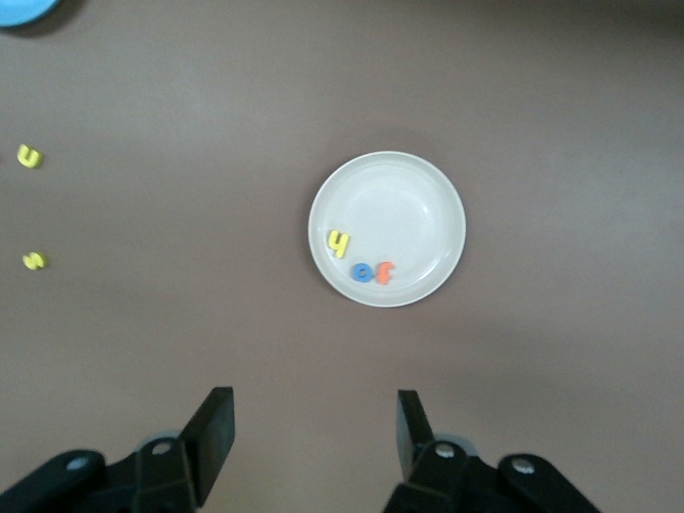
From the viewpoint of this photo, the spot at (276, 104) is 53.0 cm away.
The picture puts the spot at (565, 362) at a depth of 56.8 cm.
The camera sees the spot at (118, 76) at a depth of 53.0 cm.
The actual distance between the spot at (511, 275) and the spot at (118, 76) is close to 57.8 cm.
